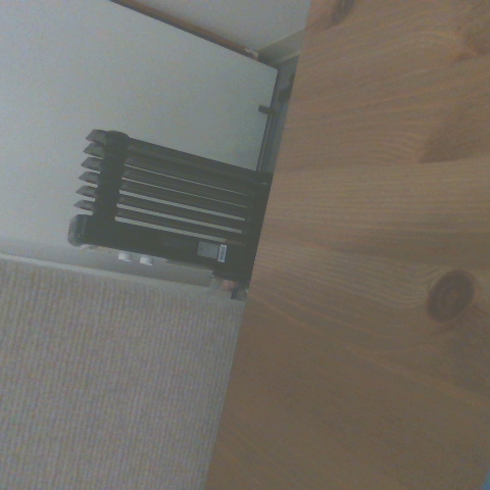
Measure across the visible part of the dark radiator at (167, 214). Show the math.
Physical size ≈ 29.7 cm
Edge pixels: (158, 256), (181, 152)
Size in pixels = √((181 − 158)² + (256 − 152)²) = 107 px
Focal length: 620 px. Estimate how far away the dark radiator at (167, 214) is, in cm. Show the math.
Depth = focal length × physical size / size in pixels = 620 × 29.7 / 107 = 172.1 cm
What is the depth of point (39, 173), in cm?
174.7
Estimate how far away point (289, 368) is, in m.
0.345
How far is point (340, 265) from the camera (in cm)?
32.4
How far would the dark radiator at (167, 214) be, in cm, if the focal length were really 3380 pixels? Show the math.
Depth = focal length × physical size / size in pixels = 3380 × 29.7 / 107 = 938.2 cm
